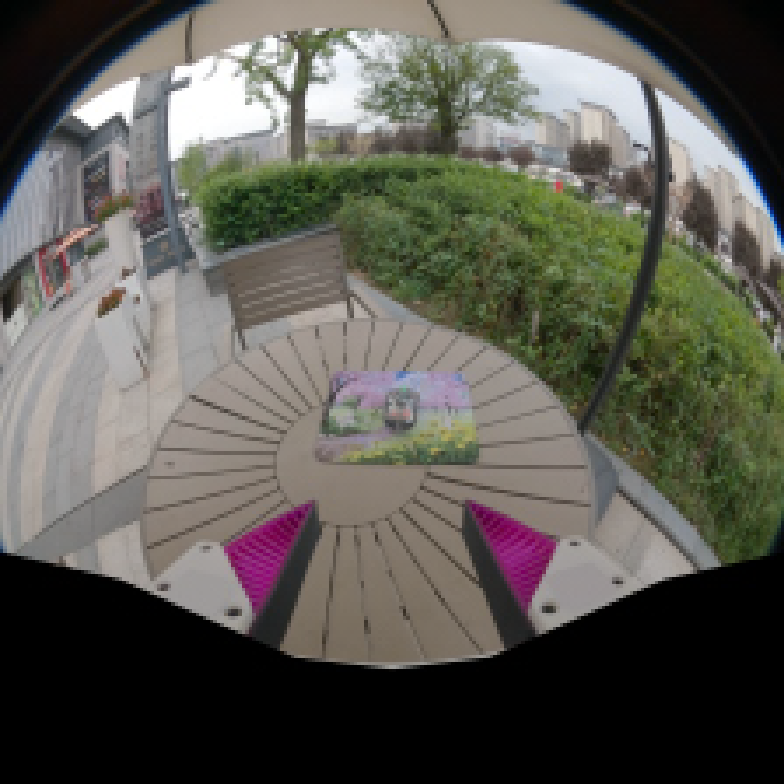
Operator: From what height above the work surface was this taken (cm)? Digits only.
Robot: 41.1
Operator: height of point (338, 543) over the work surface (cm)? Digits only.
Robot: 0.0
